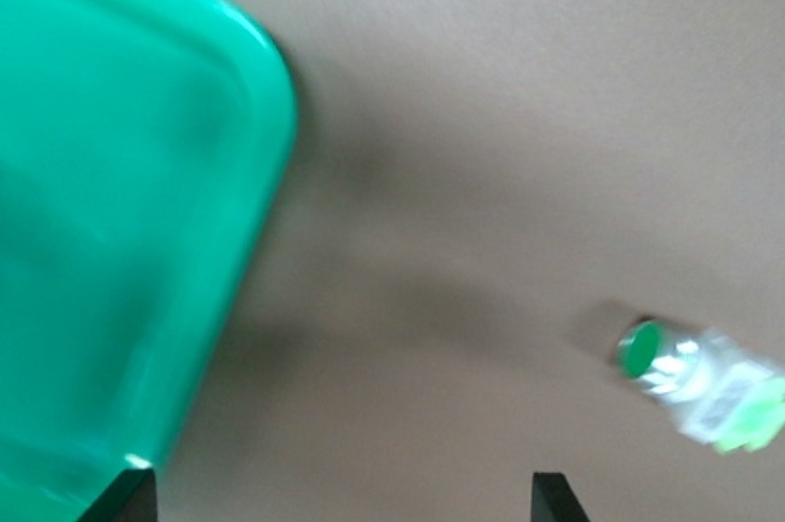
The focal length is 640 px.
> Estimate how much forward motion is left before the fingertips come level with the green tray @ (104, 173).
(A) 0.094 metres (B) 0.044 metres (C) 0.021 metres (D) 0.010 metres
(A)
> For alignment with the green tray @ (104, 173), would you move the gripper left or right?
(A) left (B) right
(A)
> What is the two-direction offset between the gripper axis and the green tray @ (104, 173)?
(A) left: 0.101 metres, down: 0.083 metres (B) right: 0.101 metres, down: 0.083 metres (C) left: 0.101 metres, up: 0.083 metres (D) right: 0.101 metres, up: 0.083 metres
(C)
